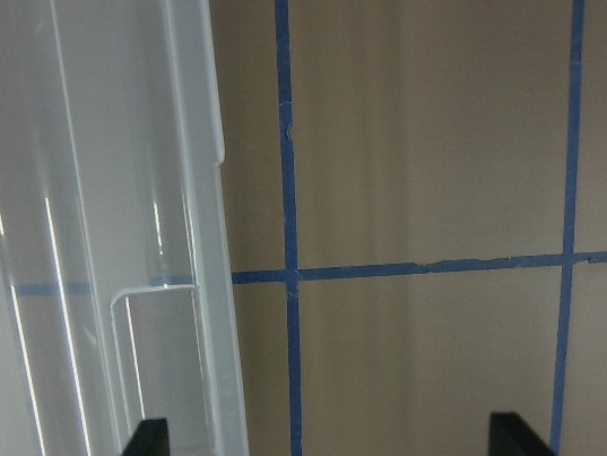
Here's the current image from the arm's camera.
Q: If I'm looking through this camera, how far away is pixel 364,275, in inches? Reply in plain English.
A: Around 17.0 inches.
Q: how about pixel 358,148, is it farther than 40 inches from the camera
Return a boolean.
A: False
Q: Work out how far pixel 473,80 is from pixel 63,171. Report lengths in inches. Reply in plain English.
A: Straight line: 12.7 inches.
